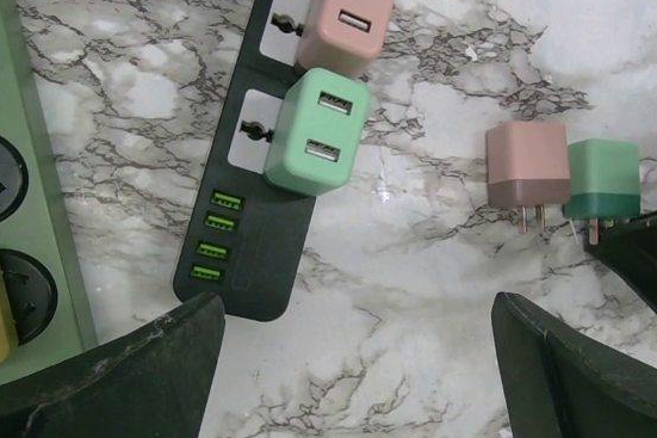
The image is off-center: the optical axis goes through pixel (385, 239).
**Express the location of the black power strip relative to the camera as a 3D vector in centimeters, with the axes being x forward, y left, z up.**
(21.8, 5.8, 0.5)

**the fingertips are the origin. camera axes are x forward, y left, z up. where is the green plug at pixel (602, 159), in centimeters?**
(15.0, -13.3, 6.6)

